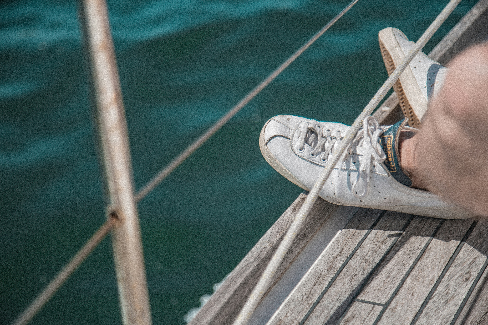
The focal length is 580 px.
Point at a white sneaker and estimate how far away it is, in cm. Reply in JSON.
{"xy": [354, 170], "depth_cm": 67.9}
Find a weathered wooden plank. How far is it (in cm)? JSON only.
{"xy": [400, 259], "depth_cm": 64.2}
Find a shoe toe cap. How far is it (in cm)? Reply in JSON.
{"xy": [281, 126], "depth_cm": 70.8}
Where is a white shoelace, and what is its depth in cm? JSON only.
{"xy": [355, 148], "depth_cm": 68.4}
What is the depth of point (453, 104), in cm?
53.6
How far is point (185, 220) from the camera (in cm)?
96.6
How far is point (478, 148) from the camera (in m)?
0.540
